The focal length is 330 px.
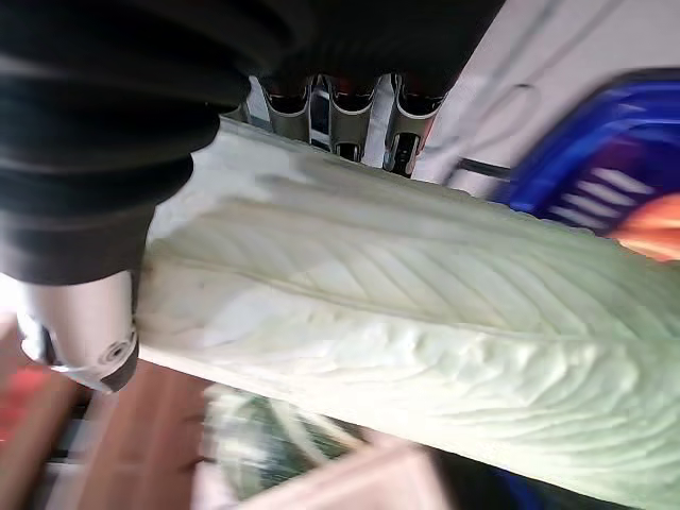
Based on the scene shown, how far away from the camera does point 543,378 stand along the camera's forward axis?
0.305 feet

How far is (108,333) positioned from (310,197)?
0.193 ft

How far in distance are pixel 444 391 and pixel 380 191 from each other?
0.197 ft

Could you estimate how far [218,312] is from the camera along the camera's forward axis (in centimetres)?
9.0

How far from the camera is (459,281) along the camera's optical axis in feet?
0.310

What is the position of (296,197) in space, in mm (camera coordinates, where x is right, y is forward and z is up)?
(-7, 90, 20)

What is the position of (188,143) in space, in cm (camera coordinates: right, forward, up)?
(-2.4, 6.0, 2.2)

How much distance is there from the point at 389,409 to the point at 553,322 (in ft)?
0.174

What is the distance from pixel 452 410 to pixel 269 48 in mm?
101

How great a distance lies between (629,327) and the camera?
0.095m

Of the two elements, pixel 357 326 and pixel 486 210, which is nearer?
pixel 357 326

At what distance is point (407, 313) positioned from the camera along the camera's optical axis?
89mm

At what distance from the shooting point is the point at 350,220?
92mm

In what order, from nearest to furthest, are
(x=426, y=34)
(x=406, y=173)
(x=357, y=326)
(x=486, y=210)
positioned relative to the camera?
1. (x=426, y=34)
2. (x=357, y=326)
3. (x=486, y=210)
4. (x=406, y=173)

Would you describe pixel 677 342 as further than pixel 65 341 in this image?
Yes

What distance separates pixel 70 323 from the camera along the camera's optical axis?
6.9 cm

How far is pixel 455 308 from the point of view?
9.2 cm

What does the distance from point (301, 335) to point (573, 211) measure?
0.404 metres

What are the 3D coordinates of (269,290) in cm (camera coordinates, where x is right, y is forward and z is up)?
(-1.4, 8.7, -0.5)

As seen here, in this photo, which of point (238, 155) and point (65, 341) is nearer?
point (65, 341)

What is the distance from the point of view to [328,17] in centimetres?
5.7

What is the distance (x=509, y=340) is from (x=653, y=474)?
2.34 inches

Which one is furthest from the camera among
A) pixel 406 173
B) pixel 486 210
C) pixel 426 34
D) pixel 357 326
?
pixel 406 173
